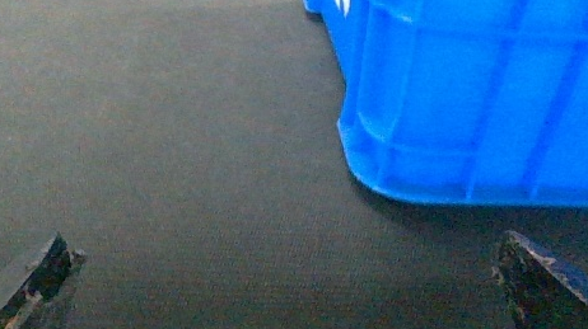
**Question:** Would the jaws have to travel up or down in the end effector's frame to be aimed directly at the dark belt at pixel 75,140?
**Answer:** down

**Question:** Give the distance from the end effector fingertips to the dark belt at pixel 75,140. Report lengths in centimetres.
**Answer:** 22.1

